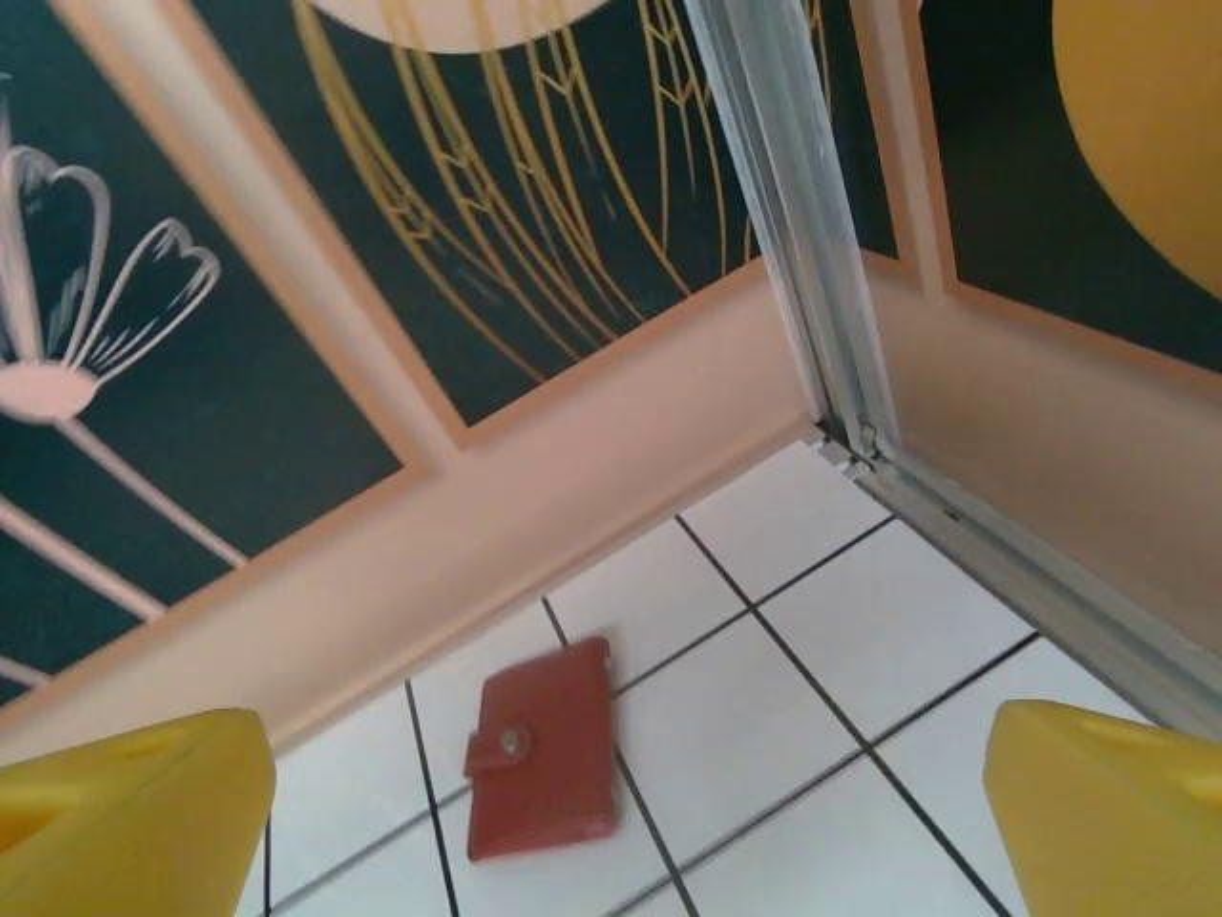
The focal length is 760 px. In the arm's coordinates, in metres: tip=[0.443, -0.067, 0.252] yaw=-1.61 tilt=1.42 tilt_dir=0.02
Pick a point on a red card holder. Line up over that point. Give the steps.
Red card holder: at (541, 753)
Where the gripper would land: below the picture
Gap right in the picture ≈ -0.135 m
Gap up in the picture ≈ 0.168 m
Picture right, in the arm's axes = (cos(yaw), sin(yaw)) = (cos(-1.61), sin(-1.61)) = (-0.039, -0.999)
Picture up, in the arm's axes = (-sin(yaw), cos(yaw)) = (0.999, -0.039)
Move = gap right · picture right + gap up · picture up = -0.135 · (-0.039, -0.999) + 0.168 · (0.999, -0.039) = (0.173, 0.128) m
Target = tip + move = (0.443, -0.067) + (0.173, 0.128) = (0.616, 0.061) m
Distance to move = √(0.173² + 0.128²) = 0.215 m
Lined up already (within 0.02 m)? 0.215 ≥ 0.02, so no
